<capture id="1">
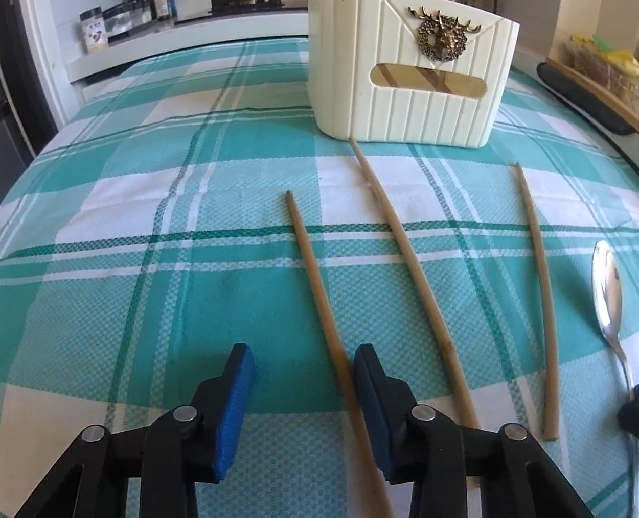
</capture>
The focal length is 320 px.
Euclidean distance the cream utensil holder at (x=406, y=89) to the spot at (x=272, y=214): 13.8 centimetres
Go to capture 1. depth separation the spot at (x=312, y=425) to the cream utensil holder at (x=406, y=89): 9.7 centimetres
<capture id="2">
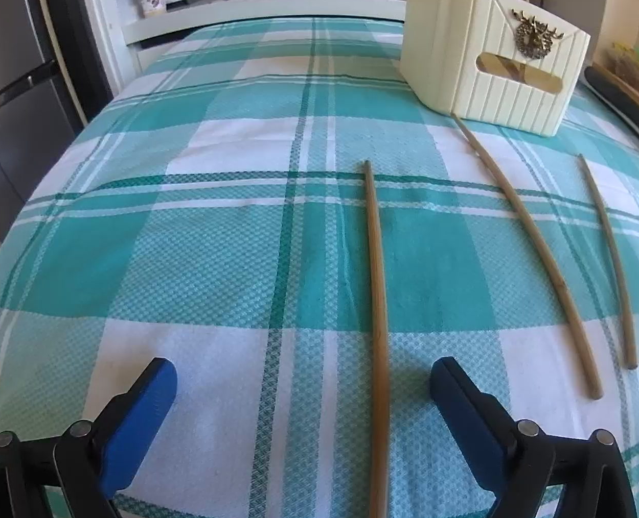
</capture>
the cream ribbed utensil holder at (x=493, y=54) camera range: 18.6 centimetres
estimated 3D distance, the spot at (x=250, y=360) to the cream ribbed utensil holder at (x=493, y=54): 27.3 centimetres
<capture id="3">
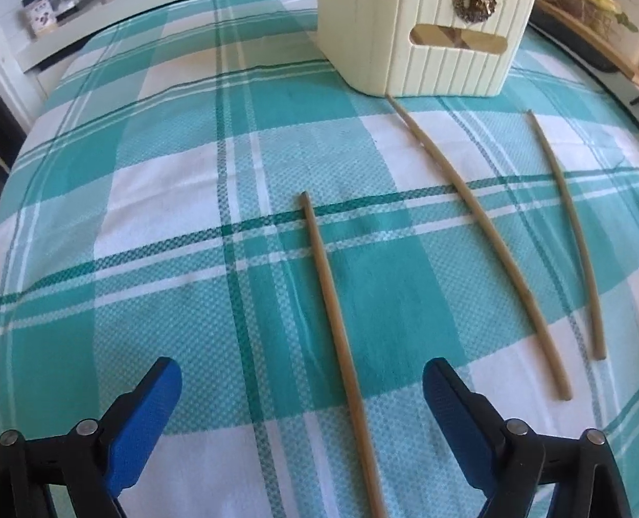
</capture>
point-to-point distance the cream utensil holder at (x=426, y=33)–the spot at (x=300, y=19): 21.6 centimetres
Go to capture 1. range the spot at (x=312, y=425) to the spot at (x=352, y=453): 1.8 centimetres
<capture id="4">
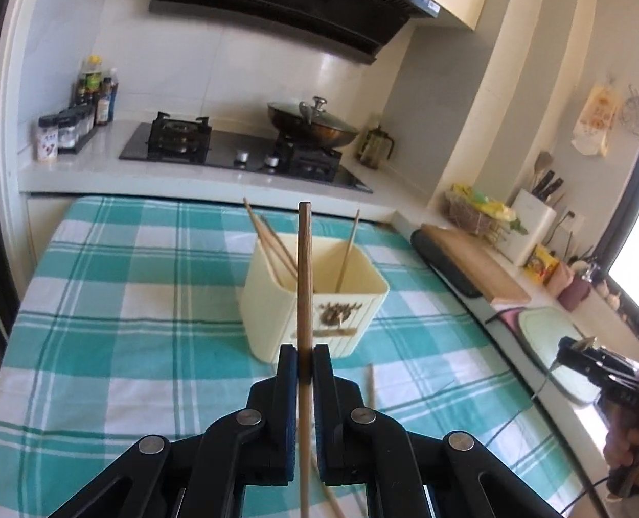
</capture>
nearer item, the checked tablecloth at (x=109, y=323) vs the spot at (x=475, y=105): The checked tablecloth at (x=109, y=323)
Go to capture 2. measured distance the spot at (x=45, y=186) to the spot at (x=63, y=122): 61.7 centimetres
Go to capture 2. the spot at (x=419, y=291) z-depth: 13.4 centimetres
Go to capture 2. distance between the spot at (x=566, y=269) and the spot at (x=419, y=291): 10.1 centimetres
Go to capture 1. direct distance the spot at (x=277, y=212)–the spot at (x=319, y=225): 2.7 centimetres
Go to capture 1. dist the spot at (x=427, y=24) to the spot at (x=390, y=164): 10.9 centimetres
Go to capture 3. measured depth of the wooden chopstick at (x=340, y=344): 13.2 centimetres
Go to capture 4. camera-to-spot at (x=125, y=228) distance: 52.2 centimetres
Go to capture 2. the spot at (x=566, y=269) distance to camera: 14.2 centimetres
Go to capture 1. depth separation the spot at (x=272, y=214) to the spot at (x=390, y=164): 3.9 centimetres
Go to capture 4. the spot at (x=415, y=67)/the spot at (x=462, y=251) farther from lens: The spot at (x=415, y=67)
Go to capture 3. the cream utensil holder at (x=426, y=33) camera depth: 17.5 centimetres
